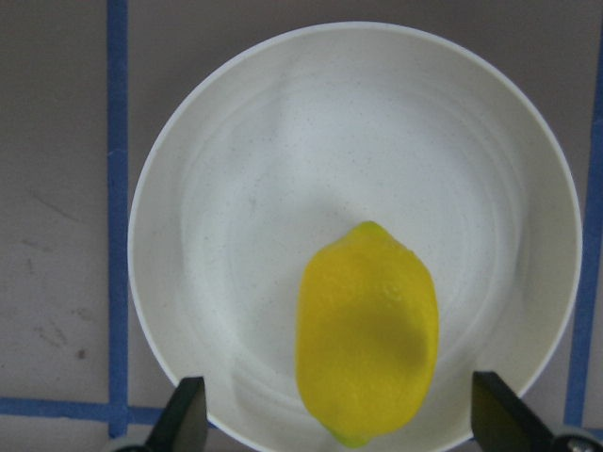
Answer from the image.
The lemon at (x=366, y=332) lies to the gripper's right.
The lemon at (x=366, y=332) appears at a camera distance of 16.2 cm.
